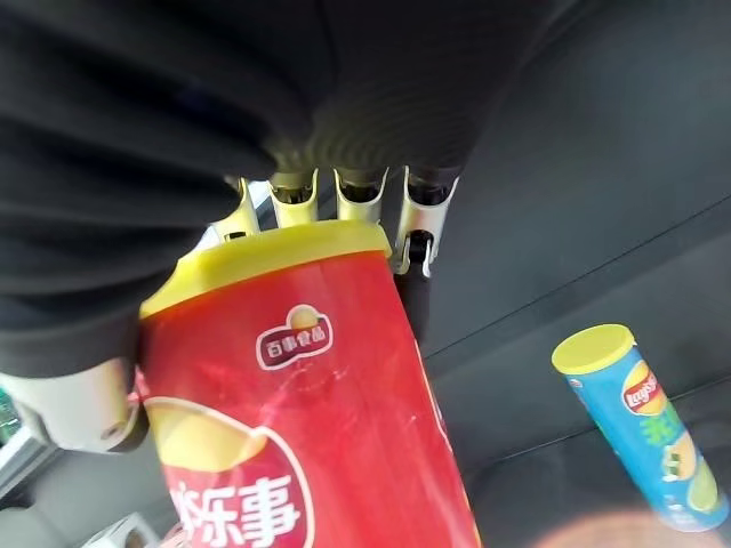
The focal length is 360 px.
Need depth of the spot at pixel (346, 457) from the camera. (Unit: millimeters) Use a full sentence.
From the look of it, the spot at pixel (346, 457) is 104 mm from the camera.
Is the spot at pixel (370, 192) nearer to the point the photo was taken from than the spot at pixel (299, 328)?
No.
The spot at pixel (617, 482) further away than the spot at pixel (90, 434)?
Yes.
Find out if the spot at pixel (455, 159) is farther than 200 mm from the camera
No.
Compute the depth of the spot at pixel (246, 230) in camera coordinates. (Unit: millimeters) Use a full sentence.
In camera coordinates, the spot at pixel (246, 230) has a depth of 128 mm.
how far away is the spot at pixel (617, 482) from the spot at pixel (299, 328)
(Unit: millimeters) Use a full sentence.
The spot at pixel (299, 328) and the spot at pixel (617, 482) are 444 mm apart.
